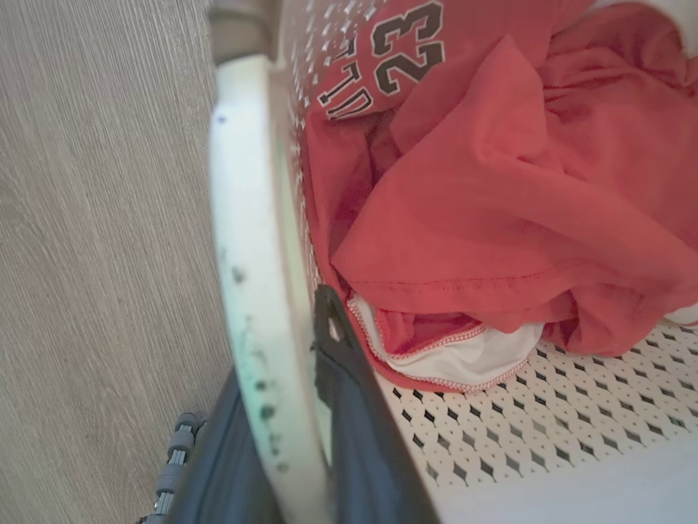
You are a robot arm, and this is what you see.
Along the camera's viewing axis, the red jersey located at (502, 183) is 13.0 centimeters out.
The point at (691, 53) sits 16.1 centimeters from the camera.
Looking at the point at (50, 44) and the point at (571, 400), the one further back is the point at (50, 44).
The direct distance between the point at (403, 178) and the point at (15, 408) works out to 47.4 centimeters.
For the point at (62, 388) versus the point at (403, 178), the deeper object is the point at (62, 388).
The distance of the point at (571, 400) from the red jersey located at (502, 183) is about 12.3 centimeters.
